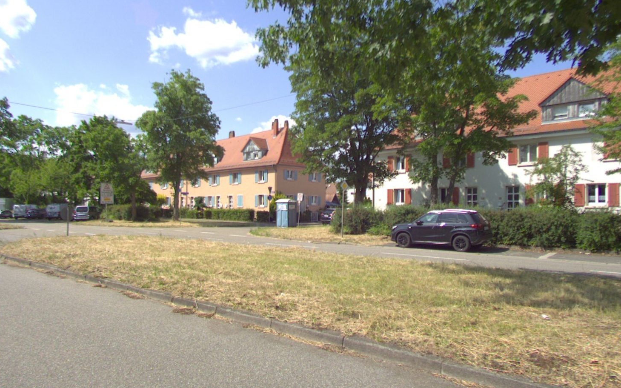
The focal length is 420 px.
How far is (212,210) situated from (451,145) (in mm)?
40212

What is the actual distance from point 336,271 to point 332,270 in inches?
4.4

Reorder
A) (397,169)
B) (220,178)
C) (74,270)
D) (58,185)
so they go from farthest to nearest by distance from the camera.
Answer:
(58,185) > (220,178) > (397,169) > (74,270)

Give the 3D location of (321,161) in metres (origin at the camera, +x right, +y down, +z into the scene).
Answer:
(0.74, -2.25, 29.99)

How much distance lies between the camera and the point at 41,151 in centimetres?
7107

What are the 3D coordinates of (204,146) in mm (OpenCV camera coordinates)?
(-9202, -3979, 36374)

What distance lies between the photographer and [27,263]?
10450mm

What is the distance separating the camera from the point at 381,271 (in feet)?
30.1

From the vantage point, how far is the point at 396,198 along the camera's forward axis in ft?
120

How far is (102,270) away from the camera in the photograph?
8898mm

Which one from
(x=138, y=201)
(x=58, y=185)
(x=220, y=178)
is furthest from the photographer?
(x=58, y=185)

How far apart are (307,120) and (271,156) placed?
60.8 feet

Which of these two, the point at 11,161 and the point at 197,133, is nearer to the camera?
the point at 197,133

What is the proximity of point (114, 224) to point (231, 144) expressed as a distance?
20604 mm

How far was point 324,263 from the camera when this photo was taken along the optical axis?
34.1 feet

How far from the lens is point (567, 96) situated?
2866 cm

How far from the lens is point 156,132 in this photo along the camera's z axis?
113 ft

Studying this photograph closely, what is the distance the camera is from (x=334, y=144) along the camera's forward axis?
2489 centimetres

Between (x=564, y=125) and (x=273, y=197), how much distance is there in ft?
92.7

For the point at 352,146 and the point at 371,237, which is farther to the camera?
the point at 352,146

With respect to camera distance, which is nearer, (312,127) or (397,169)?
(312,127)

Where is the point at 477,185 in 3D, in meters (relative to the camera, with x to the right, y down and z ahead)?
(12.09, -0.58, 31.65)

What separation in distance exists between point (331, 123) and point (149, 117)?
18.1 metres
